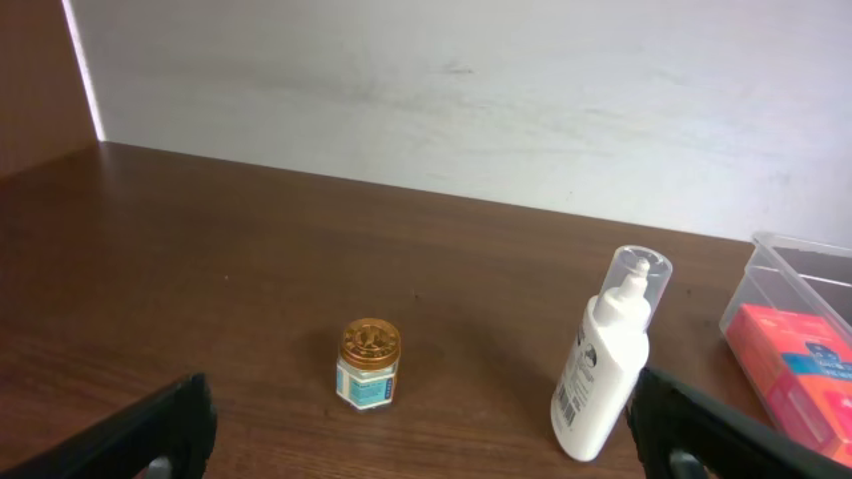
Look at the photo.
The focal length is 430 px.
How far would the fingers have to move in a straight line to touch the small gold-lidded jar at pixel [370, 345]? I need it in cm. 18.7 cm, roughly.
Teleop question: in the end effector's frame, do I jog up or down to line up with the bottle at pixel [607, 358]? Go down.
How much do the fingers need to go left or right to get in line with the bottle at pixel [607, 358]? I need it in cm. That's 9.8 cm right.
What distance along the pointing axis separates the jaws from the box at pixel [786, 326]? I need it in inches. That'd be 8.0 in.
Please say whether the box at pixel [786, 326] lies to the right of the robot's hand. yes
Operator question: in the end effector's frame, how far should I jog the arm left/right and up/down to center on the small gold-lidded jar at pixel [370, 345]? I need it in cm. Go 3.5 cm left and 10.9 cm down.
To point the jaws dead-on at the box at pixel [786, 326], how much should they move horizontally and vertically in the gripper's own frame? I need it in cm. It's 28.4 cm right and 13.8 cm down in the gripper's frame.
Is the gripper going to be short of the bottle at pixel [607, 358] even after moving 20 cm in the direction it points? no
